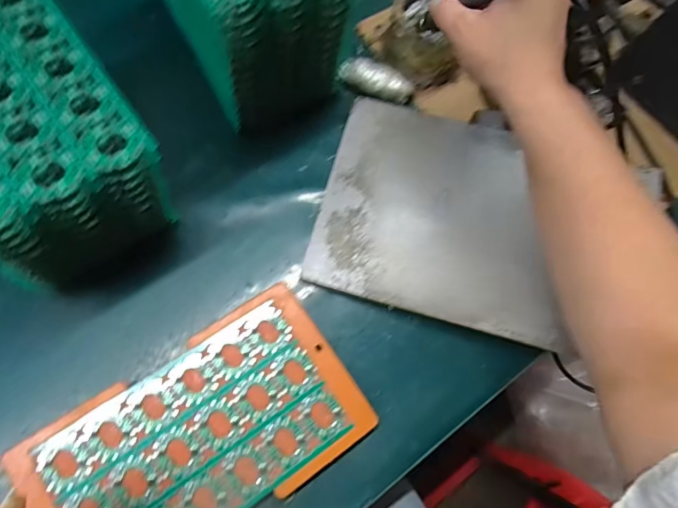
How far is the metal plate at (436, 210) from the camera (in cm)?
38.7
